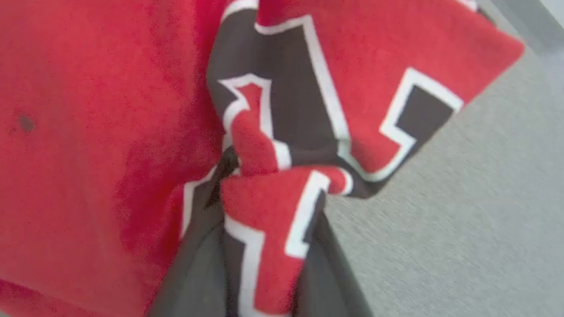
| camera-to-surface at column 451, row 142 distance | 0.26 m. |
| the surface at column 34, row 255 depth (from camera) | 0.11 m. |
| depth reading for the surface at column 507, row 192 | 0.29 m. |
